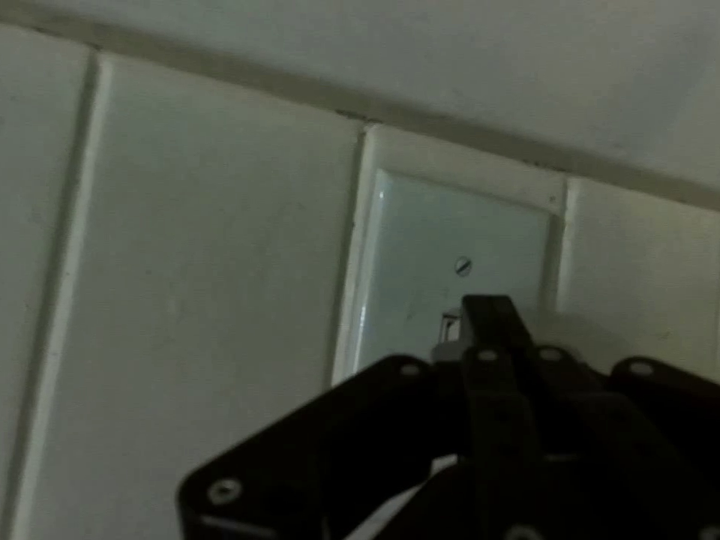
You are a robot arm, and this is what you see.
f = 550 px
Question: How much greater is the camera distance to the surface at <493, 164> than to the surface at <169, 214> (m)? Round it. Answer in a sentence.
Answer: It's 0.03 m farther away.

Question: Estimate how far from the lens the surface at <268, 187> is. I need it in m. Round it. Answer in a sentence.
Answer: That's 0.17 m.

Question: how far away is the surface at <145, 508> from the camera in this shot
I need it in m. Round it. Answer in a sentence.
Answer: Its depth is about 0.16 m.

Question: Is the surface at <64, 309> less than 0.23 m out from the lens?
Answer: yes

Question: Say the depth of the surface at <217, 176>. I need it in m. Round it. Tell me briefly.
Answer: Around 0.17 m.

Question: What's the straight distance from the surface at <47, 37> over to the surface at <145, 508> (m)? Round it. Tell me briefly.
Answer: Roughly 0.14 m in a straight line.

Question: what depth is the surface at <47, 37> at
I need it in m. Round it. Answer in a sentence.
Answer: The surface at <47, 37> sits about 0.16 m away.

